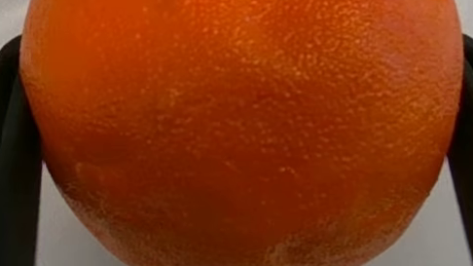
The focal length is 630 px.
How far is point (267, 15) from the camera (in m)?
0.077
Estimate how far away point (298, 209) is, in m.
0.082
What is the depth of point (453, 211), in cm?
15.0
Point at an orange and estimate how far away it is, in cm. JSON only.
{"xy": [242, 44], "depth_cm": 7.7}
